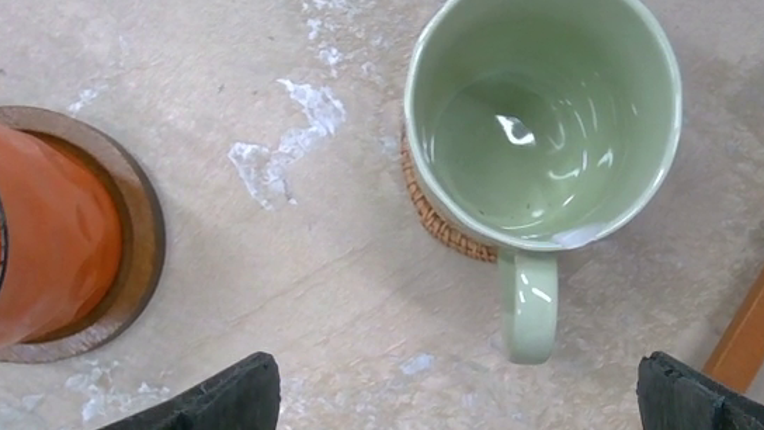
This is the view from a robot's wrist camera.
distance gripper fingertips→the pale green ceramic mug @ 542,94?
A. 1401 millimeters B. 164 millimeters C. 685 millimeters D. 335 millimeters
B
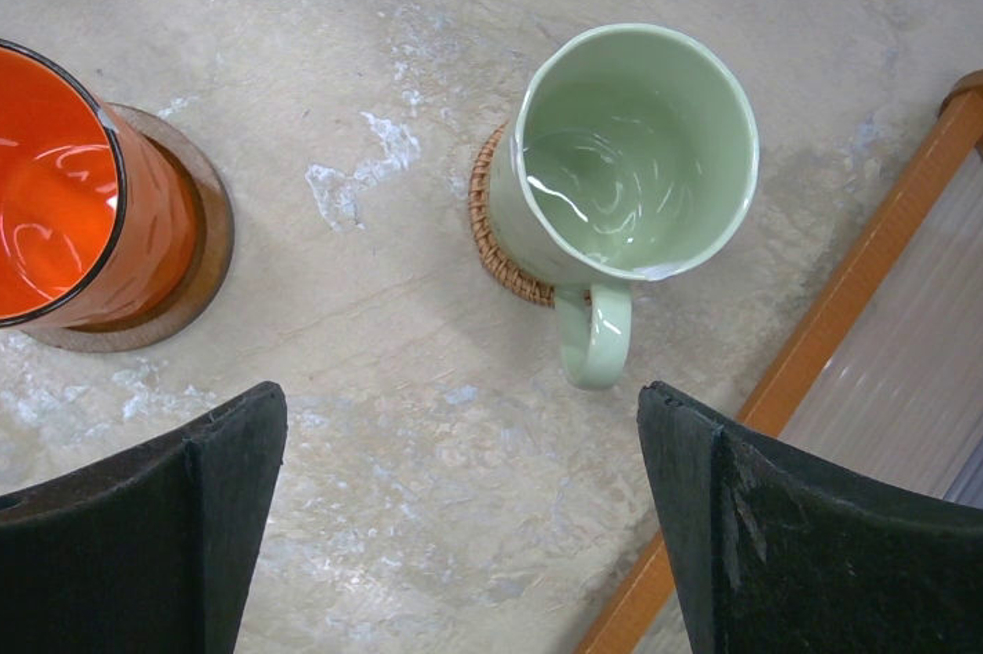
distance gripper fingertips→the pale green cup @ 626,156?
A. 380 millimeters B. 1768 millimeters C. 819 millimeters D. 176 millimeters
D
